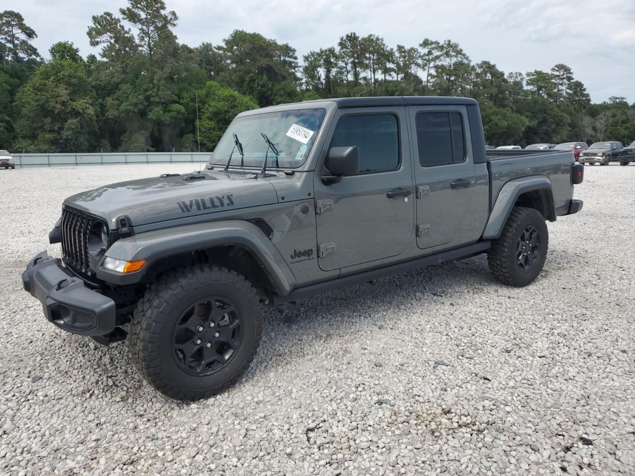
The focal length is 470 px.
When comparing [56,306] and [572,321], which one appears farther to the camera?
[572,321]

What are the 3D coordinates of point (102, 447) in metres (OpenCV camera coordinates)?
(-1.24, 1.21, 2.71)

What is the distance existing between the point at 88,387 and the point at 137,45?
66.0m

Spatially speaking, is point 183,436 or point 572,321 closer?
point 183,436

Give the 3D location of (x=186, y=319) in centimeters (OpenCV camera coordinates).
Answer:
(-85, 53, 305)

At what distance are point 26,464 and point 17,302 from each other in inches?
115

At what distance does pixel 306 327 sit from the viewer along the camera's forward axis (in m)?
4.28

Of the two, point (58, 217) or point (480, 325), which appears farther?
point (58, 217)

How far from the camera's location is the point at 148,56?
6066 cm

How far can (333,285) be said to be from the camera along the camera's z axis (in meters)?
3.78

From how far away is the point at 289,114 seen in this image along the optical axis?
3.97 metres

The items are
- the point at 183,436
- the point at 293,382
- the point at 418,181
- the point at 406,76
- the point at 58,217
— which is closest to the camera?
the point at 183,436

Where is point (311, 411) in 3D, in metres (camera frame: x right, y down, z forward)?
(-0.04, 1.12, 3.03)

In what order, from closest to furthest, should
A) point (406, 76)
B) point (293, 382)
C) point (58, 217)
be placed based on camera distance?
1. point (293, 382)
2. point (58, 217)
3. point (406, 76)

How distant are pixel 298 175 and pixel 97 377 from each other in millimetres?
2091

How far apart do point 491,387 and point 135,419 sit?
238 cm

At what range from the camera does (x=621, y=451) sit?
8.43 ft

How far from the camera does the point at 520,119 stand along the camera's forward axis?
2884 inches

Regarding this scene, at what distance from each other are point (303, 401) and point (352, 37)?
78615 mm

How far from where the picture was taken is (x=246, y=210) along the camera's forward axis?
3232 millimetres

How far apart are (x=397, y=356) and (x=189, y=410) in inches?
63.9

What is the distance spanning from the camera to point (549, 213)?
5.39 meters

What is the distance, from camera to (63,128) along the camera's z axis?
50562 mm
